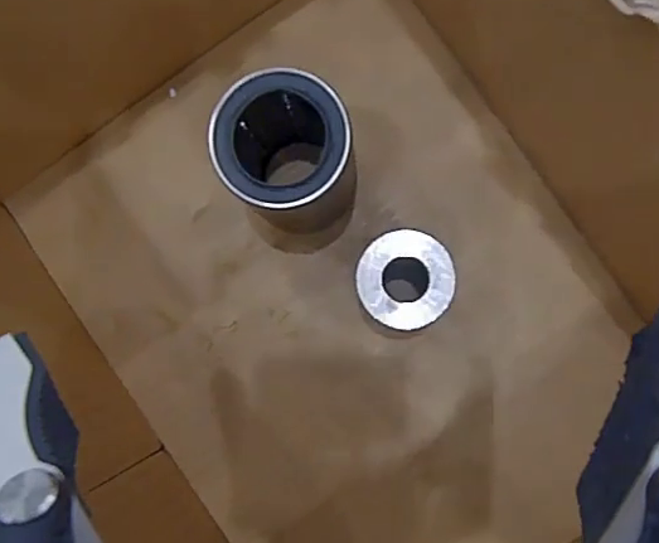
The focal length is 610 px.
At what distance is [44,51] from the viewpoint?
0.227 metres

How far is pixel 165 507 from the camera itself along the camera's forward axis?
0.247 m

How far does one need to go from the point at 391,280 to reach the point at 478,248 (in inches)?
2.38

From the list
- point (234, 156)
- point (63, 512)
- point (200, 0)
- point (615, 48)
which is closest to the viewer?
point (63, 512)

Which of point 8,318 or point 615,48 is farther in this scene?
point 8,318

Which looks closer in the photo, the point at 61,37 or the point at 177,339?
the point at 61,37

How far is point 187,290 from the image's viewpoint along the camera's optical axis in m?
0.284

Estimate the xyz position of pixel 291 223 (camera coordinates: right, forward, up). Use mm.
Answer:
(-17, 243, 19)

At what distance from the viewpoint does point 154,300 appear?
0.285m

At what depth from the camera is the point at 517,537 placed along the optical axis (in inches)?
10.31

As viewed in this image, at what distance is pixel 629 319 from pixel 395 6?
0.183m

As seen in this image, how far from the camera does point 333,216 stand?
10.23 inches

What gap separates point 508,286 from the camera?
271 millimetres

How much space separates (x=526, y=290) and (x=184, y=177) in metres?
0.167

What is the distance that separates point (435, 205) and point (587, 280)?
7.8 cm

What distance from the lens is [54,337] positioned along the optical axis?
259 mm

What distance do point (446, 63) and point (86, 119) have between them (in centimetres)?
16.7

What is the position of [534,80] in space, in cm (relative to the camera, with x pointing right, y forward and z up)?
(7.6, 22.5, 7.2)

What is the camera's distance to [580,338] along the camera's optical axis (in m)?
0.266

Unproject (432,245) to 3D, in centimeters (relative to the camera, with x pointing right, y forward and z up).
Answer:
(3.7, 22.7, 1.0)

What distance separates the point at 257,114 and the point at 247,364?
0.374 feet

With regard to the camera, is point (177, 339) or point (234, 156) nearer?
point (234, 156)

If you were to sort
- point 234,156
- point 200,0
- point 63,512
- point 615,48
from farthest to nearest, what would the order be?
point 200,0 → point 234,156 → point 615,48 → point 63,512
